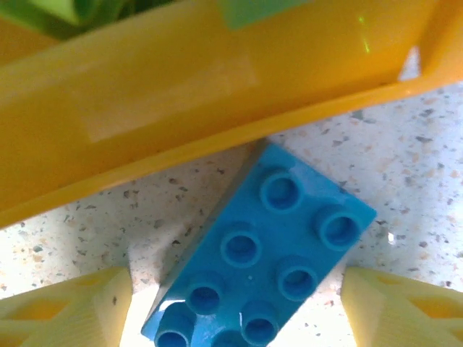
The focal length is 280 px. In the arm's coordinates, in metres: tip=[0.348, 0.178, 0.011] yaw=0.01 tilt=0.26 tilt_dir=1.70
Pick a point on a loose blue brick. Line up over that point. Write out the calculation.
Loose blue brick: at (260, 253)
Spot straight below the gripper: (236, 281)
Error right in the picture: about 0.006 m
Error up in the picture: about 0.022 m
Picture right, in the arm's axes = (cos(yaw), sin(yaw)) = (cos(0.01), sin(0.01)) = (1.000, 0.010)
Picture up, in the arm's axes = (-sin(yaw), cos(yaw)) = (-0.010, 1.000)
Move = error right * picture right + error up * picture up = 0.006 * (1.000, 0.010) + 0.022 * (-0.010, 1.000) = (0.006, 0.022) m
New position = tip + move = (0.348, 0.178) + (0.006, 0.022) = (0.354, 0.200) m
Distance to move = sqrt(0.006^2 + 0.022^2) = 0.023 m
Lined up before moving (within 0.02 m)? 0.023 >= 0.02, so no
